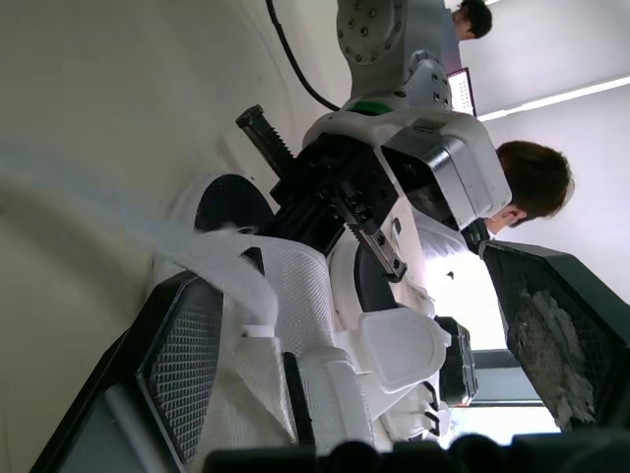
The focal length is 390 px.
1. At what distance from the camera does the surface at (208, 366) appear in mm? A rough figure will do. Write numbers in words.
Eighty-five millimetres.
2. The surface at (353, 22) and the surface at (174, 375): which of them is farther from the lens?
The surface at (353, 22).
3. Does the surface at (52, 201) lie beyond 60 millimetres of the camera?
Yep.
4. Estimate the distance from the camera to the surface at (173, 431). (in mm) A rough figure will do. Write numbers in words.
Sixty-seven millimetres.
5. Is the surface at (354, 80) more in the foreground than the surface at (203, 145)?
Nope.
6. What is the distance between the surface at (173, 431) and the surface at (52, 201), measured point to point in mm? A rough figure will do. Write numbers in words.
Ninety-four millimetres.
